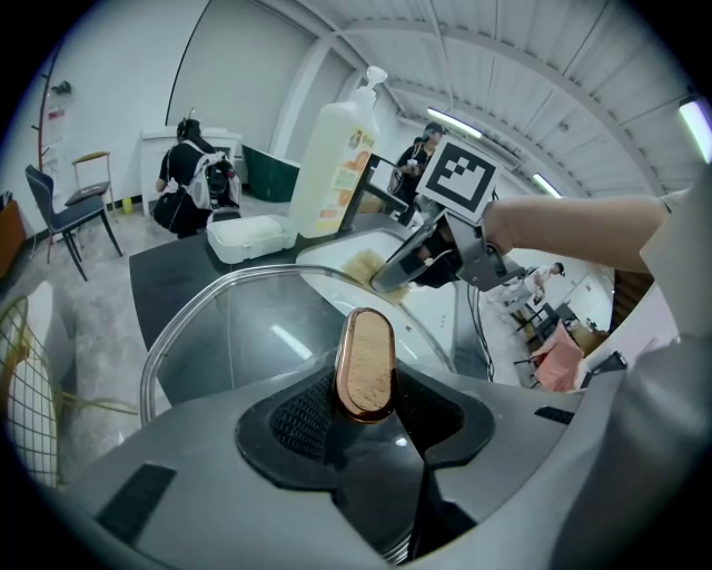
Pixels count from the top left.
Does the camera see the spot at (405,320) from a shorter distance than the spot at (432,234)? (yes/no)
No
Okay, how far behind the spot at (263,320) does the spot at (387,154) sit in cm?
367.9 cm
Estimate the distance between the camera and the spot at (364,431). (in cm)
11.4 cm
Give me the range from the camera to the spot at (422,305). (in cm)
31.5 cm
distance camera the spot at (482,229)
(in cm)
13.3 cm
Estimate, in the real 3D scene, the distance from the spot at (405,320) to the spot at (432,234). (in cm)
12.6 cm
